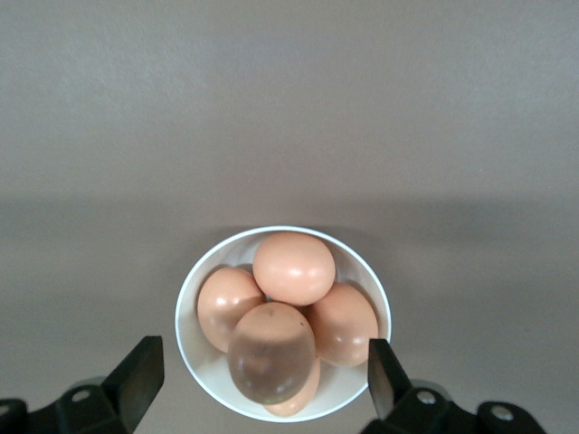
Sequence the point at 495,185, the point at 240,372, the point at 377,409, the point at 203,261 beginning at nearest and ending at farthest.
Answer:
the point at 377,409, the point at 240,372, the point at 203,261, the point at 495,185

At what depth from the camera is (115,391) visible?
4.44 inches

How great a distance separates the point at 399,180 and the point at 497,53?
0.293 ft

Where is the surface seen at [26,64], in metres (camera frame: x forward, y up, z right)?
(0.205, 0.091, -0.157)

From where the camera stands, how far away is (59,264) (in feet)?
0.762

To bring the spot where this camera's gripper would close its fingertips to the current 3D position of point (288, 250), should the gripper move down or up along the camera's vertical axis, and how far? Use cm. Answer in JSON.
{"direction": "up", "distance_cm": 4.3}

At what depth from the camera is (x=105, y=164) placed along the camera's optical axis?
217 millimetres

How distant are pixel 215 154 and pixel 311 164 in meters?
0.059

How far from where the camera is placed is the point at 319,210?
8.71 inches

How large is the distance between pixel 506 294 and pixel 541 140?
0.100 meters

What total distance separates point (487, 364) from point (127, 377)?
0.770 ft

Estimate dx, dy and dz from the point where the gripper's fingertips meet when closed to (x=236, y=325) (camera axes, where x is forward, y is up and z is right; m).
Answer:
(0.012, 0.006, -0.017)

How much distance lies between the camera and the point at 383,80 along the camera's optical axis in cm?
20.3

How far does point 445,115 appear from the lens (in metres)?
0.207

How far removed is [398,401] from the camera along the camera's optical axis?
0.108m

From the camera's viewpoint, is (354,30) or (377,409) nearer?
(377,409)

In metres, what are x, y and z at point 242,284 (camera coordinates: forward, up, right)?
(0.194, -0.036, -0.027)

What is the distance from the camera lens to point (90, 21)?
199 mm

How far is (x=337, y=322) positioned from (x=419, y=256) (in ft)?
0.255

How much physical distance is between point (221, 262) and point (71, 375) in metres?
0.155

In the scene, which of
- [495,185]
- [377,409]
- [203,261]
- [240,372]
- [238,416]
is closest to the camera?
[377,409]

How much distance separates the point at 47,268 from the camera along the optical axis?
0.233m

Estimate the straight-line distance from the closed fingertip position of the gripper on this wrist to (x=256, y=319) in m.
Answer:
0.014

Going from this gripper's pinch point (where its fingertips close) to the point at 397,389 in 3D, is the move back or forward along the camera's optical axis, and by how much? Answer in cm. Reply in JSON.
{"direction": "back", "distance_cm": 5.0}

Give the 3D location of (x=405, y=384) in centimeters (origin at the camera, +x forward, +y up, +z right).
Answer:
(11.4, -5.5, 3.7)

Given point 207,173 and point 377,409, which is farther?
point 207,173

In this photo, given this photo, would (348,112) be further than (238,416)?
No
